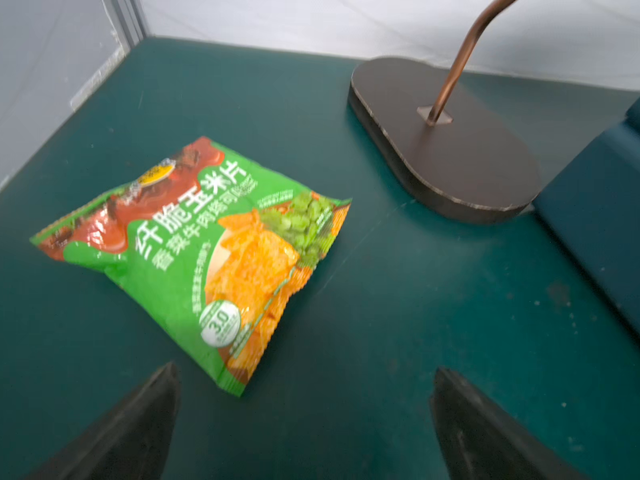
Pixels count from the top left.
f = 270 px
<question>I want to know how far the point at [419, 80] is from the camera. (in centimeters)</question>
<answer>28.9 centimeters</answer>
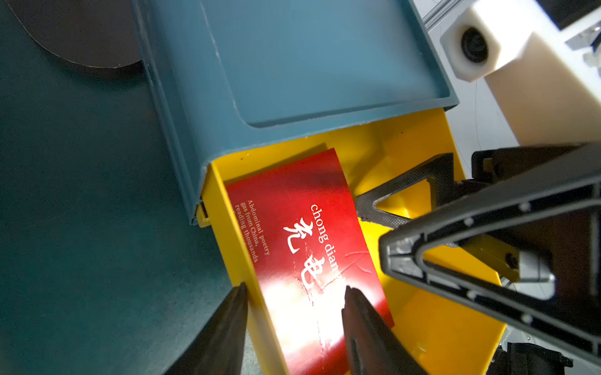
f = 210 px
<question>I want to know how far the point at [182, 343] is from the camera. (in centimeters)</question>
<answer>22.0 centimeters</answer>
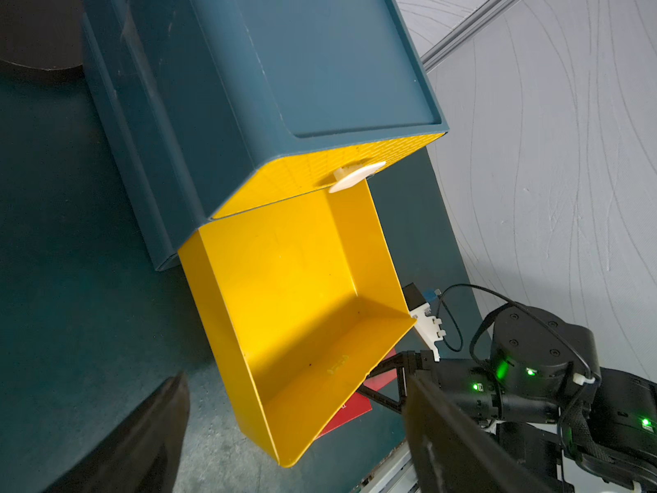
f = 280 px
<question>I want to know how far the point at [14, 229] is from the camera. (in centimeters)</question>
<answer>19.1 centimeters</answer>
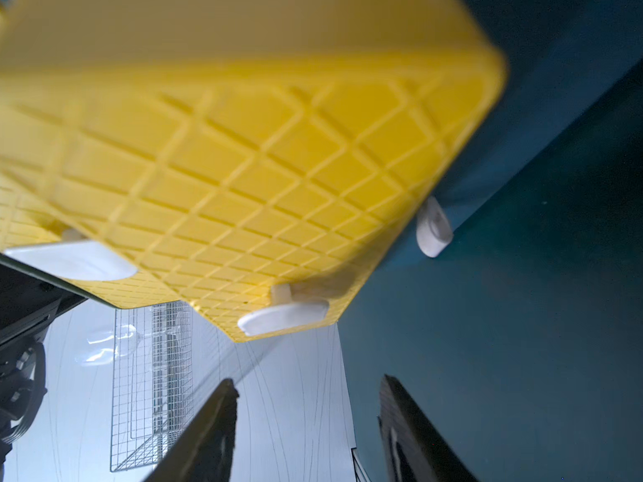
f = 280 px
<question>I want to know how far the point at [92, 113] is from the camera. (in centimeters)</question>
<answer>4.2 centimeters</answer>
